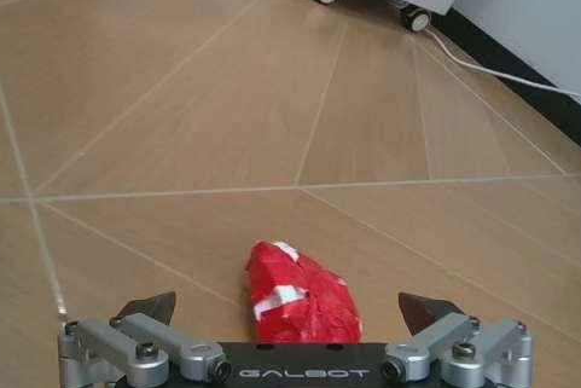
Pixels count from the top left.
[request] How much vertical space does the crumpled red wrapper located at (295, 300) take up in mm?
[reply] about 42mm
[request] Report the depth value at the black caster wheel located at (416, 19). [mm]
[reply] about 1005mm
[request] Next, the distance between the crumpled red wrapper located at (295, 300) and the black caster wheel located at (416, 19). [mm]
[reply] about 922mm
